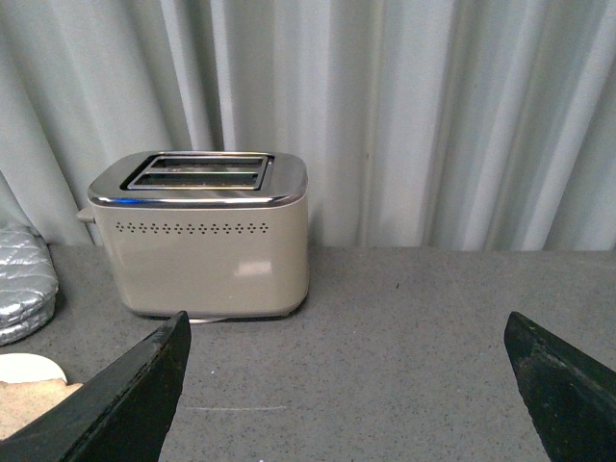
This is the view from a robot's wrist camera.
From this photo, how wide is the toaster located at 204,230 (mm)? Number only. 238
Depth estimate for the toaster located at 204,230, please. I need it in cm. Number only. 42.1
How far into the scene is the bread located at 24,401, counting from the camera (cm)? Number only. 38.6
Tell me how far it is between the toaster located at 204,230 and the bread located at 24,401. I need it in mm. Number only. 249
